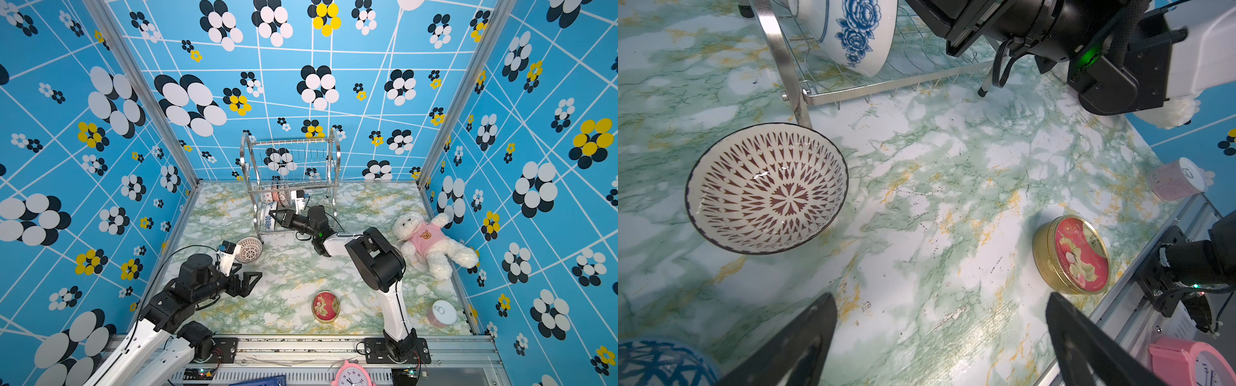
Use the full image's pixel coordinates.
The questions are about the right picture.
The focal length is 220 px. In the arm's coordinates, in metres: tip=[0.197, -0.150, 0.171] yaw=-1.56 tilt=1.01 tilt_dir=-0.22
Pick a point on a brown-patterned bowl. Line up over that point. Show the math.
Brown-patterned bowl: at (767, 192)
Going straight down, the gripper lands at: (885, 306)
Offset right in the picture ~ -0.132 m
Offset up in the picture ~ 0.095 m
Picture right, in the arm's axes = (cos(yaw), sin(yaw)) = (cos(-1.56), sin(-1.56)) = (0.011, -1.000)
Picture up, in the arm's axes = (-sin(yaw), cos(yaw)) = (1.000, 0.011)
Move = offset right * picture right + offset up * picture up = -0.132 * (0.011, -1.000) + 0.095 * (1.000, 0.011) = (0.094, 0.133) m
Goal = tip + move = (0.197, -0.150) + (0.094, 0.133) = (0.291, -0.017) m
Distance to move = sqrt(0.094**2 + 0.133**2) = 0.163 m
Lined up before the move (within 0.02 m)? 0.163 >= 0.02, so no
